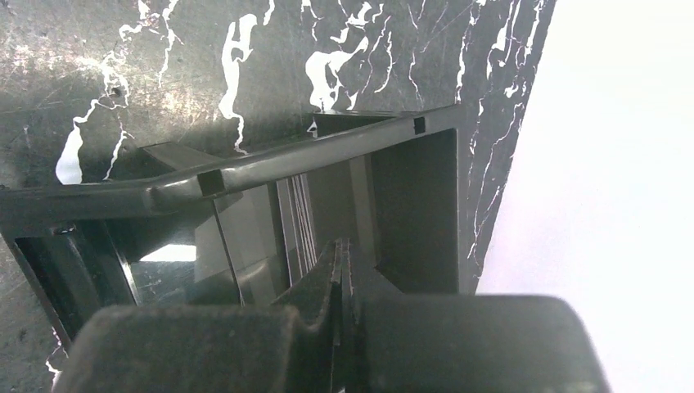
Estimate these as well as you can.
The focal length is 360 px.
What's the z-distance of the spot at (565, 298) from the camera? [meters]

Approximately 0.330 meters.

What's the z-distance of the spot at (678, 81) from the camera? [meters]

Approximately 0.291 meters.

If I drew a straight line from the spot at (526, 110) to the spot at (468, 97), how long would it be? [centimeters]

Approximately 10.5 centimeters.

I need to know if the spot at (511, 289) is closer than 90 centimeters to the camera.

Yep.

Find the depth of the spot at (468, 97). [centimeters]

Approximately 29.4 centimeters.

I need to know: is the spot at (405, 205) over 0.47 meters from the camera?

Nope.

